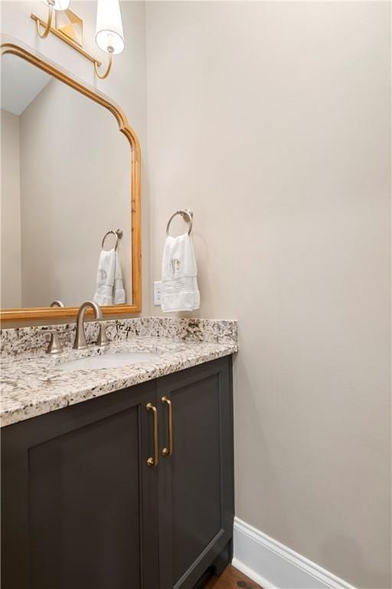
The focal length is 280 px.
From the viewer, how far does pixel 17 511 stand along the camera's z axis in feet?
1.72

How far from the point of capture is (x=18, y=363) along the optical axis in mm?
905

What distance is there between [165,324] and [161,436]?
675mm

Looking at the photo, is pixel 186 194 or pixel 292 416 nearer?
pixel 292 416

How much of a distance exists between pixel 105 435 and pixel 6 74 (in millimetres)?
1267

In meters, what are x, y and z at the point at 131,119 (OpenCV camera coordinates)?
(-0.34, -0.91, 1.46)

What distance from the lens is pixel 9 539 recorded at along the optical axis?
0.51 m

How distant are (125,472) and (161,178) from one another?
1324 mm

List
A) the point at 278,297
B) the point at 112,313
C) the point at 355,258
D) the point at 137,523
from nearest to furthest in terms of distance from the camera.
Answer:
1. the point at 137,523
2. the point at 355,258
3. the point at 278,297
4. the point at 112,313

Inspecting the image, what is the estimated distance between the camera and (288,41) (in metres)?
1.06

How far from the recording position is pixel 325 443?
3.23 ft

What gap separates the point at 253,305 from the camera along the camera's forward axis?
1.16 m

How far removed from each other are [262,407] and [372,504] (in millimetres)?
431

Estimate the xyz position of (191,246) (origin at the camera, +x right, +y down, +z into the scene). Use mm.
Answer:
(-22, -216, 1264)

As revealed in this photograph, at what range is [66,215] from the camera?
1.19m

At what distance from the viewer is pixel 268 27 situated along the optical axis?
3.63ft

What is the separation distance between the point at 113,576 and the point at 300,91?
62.8 inches

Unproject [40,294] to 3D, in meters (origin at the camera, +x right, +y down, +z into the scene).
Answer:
(-0.60, 0.00, 1.09)

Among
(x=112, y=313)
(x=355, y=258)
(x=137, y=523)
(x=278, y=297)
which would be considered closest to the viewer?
(x=137, y=523)

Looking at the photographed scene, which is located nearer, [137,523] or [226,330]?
[137,523]

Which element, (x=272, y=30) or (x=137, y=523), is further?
(x=272, y=30)

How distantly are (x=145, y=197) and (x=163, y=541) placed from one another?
1.46 meters

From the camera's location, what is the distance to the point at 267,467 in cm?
111
